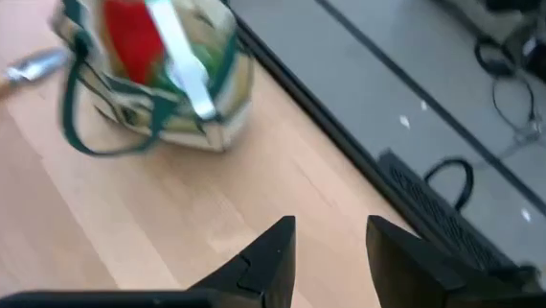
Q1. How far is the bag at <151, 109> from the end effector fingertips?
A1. 21.7 centimeters

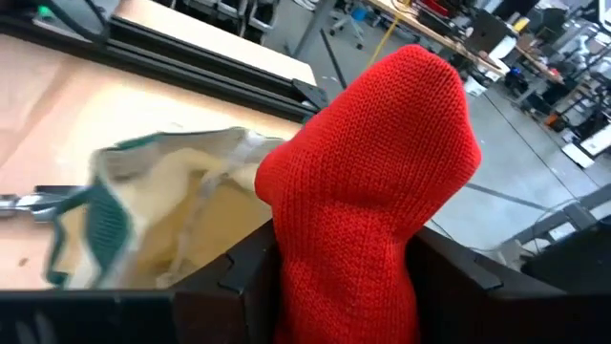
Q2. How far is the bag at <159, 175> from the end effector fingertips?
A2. 7.4 centimeters

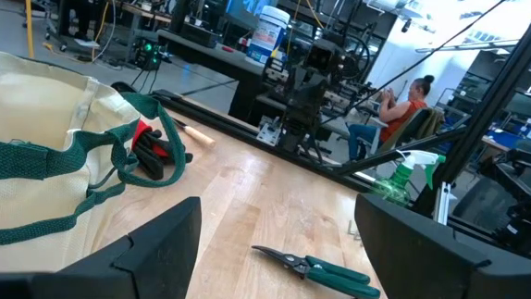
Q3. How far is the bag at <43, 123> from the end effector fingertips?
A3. 28.4 centimeters

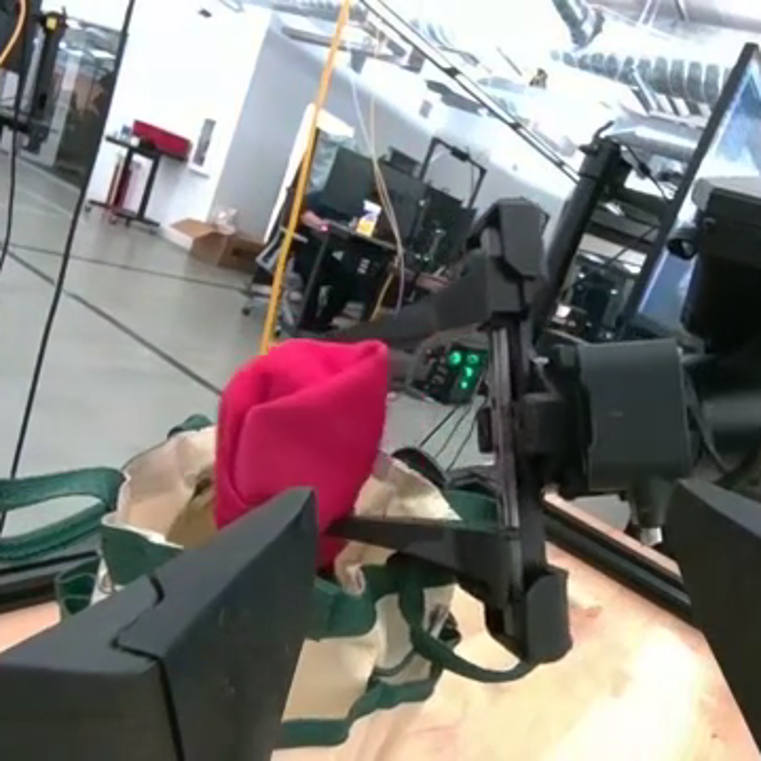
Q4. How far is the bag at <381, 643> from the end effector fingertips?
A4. 15.7 centimeters

